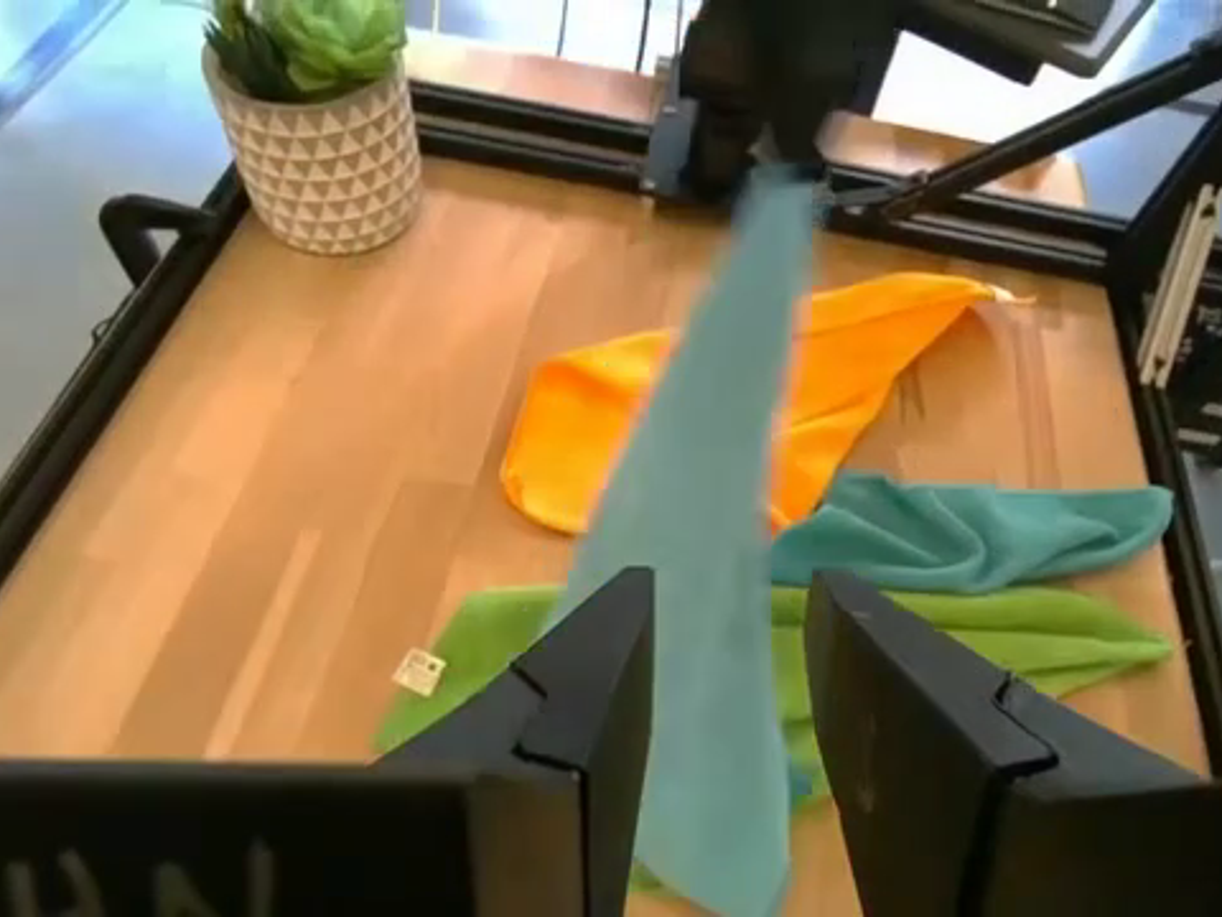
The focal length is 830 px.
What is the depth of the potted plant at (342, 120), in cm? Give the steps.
Real size ≈ 12.2 cm
Edge pixels: (229, 132), (411, 113)
Size in pixels = √((411 - 229)² + (132 - 113)²) = 183 px
Distance from the camera = focal length · real size / size in pixels = 830 · 12.2 / 183 = 55.3 cm
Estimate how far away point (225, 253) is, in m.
0.622
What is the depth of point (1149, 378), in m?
0.659
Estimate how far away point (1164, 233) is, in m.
0.665
